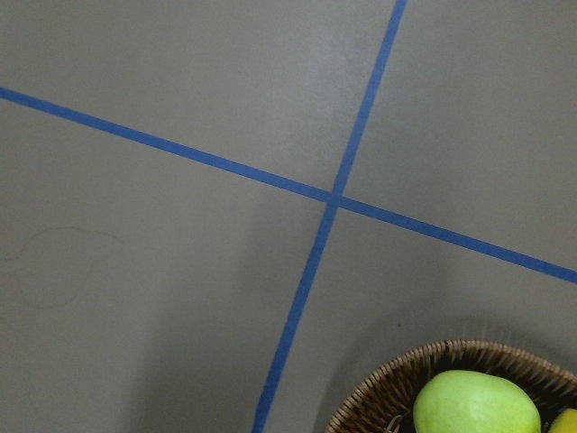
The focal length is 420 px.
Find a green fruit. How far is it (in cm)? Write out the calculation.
Position in the image: (460, 401)
Opposite edges: (416, 401), (531, 401)
Size in pixels = 531 - 416 = 115 px
Real size: about 7.1 cm
Depth = focal length * real size / size in pixels = 420 * 7.1 / 115 = 25.9 cm
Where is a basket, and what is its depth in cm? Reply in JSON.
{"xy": [380, 405], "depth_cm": 29.7}
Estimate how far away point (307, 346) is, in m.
0.33
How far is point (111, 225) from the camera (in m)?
0.35
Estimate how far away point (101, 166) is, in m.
0.36
